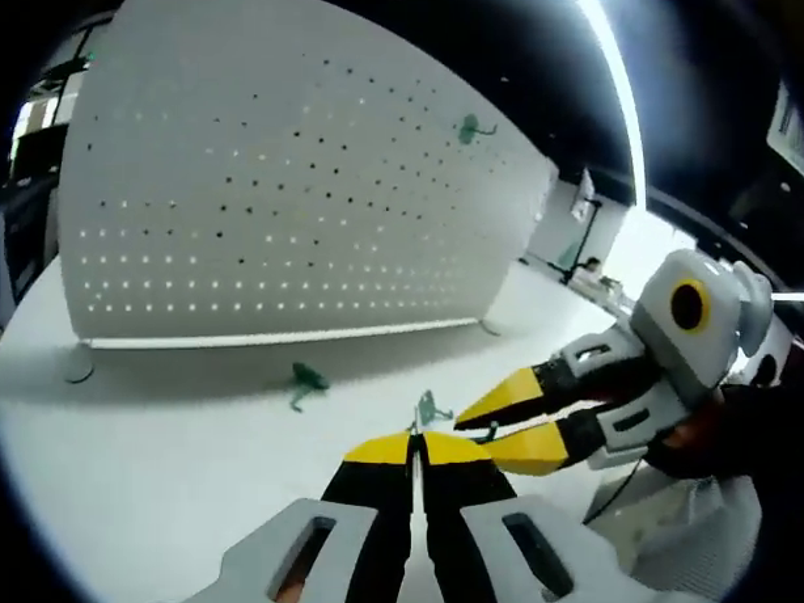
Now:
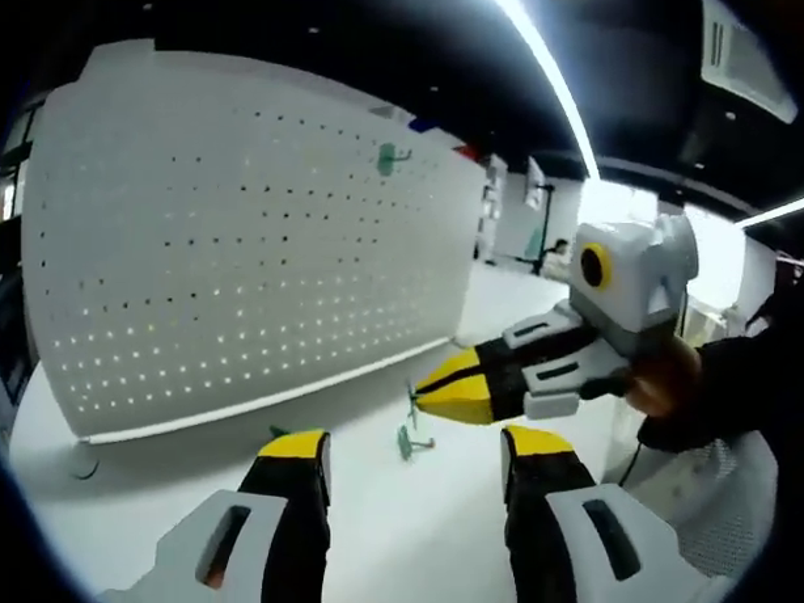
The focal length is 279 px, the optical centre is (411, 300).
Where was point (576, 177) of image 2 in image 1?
[623, 201]
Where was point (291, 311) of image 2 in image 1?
[343, 251]
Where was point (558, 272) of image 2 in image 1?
[586, 289]
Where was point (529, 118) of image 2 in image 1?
[592, 132]
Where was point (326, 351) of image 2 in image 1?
[364, 301]
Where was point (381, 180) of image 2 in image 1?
[459, 148]
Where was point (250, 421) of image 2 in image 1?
[270, 354]
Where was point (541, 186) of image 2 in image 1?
[589, 200]
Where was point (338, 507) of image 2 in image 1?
hidden
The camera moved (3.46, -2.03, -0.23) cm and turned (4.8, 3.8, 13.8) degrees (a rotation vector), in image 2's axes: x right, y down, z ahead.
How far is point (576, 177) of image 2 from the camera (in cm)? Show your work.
Same point in image 1: (623, 201)
Lens distortion: too large to triangulate
Estimated depth: about 438.1 cm
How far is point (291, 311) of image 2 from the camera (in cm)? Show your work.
Same point in image 1: (343, 251)
Lens distortion: too large to triangulate
Estimated depth: about 30.3 cm
